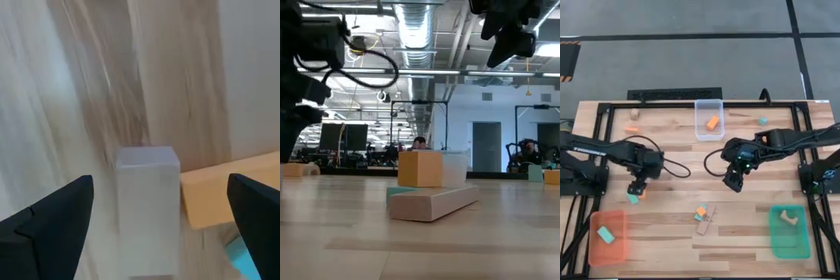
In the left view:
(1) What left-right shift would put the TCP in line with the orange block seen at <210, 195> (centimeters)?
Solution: 2.9 cm right
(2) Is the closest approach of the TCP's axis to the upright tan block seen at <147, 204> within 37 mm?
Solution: yes
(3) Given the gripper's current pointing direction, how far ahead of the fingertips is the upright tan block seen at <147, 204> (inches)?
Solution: 0.3 in
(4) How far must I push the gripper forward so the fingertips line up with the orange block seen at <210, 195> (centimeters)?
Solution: 2.2 cm
